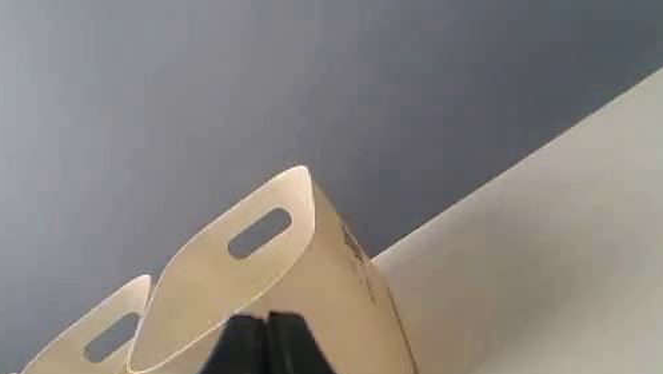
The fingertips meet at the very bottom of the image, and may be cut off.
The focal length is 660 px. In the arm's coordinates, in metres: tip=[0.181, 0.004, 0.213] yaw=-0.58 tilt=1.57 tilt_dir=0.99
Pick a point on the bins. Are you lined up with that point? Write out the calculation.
Bins: at (287, 278)
Where the gripper would land if lowered straight down: below the picture
Gap right in the picture ≈ -0.068 m
Gap up in the picture ≈ 0.272 m
Picture right, in the arm's axes = (cos(yaw), sin(yaw)) = (cos(-0.58), sin(-0.58)) = (0.836, -0.548)
Picture up, in the arm's axes = (-sin(yaw), cos(yaw)) = (0.548, 0.836)
Move = gap right × picture right + gap up × picture up = -0.068 × (0.836, -0.548) + 0.272 × (0.548, 0.836) = (0.092, 0.265) m
Target = tip + move = (0.181, 0.004) + (0.092, 0.265) = (0.273, 0.269) m
Length of the move = √(0.092² + 0.265²) = 0.281 m
Lined up (within 0.02 m)? 0.281 ≥ 0.02, so no
